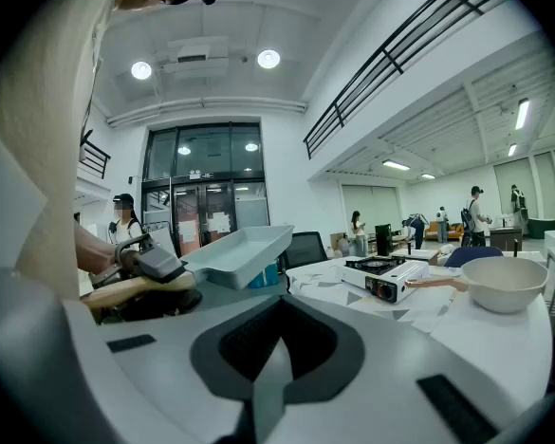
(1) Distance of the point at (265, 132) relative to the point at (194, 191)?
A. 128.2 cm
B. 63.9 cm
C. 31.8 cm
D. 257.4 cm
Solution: D.
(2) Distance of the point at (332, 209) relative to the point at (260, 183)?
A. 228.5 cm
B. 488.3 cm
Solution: A.
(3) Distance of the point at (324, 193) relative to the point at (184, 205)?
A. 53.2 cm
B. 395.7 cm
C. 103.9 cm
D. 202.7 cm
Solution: B.
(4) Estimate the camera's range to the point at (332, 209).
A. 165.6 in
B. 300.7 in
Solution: A.
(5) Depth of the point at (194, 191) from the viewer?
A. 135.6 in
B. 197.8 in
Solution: A.
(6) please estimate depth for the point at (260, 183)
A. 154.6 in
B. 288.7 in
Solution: A.
